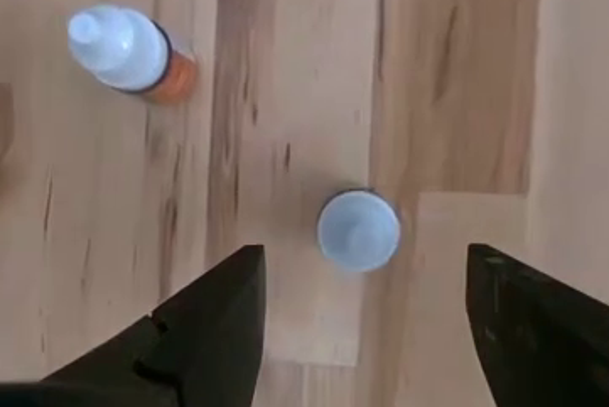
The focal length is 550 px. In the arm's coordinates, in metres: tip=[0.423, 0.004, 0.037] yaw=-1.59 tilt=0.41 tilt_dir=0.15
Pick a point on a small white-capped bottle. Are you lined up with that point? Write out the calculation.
Small white-capped bottle: at (358, 232)
Where the gripper would land: (373, 264)
Offset right in the image ≈ -0.003 m
Offset up in the image ≈ 0.006 m
Image right, in the arm's axes = (cos(yaw), sin(yaw)) = (cos(-1.59), sin(-1.59)) = (-0.019, -1.000)
Image up, in the arm's axes = (-sin(yaw), cos(yaw)) = (1.000, -0.019)
Move = offset right × image right + offset up × image up = -0.003 × (-0.019, -1.000) + 0.006 × (1.000, -0.019) = (0.006, 0.003) m
New position = tip + move = (0.423, 0.004) + (0.006, 0.003) = (0.429, 0.007) m
Distance to move = √(0.006² + 0.003²) = 0.007 m
Lined up (within 0.02 m)? 0.007 < 0.02, so yes
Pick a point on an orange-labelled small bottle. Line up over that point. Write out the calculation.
Orange-labelled small bottle: at (132, 53)
Where the gripper would land: (373, 264)
Offset right in the image ≈ -0.050 m
Offset up in the image ≈ 0.043 m
Image right, in the arm's axes = (cos(yaw), sin(yaw)) = (cos(-1.59), sin(-1.59)) = (-0.019, -1.000)
Image up, in the arm's axes = (-sin(yaw), cos(yaw)) = (1.000, -0.019)
Move = offset right × image right + offset up × image up = -0.050 × (-0.019, -1.000) + 0.043 × (1.000, -0.019) = (0.044, 0.049) m
New position = tip + move = (0.423, 0.004) + (0.044, 0.049) = (0.467, 0.053) m
Distance to move = √(0.044² + 0.049²) = 0.066 m
Lined up already (within 0.02 m)? 0.066 ≥ 0.02, so no
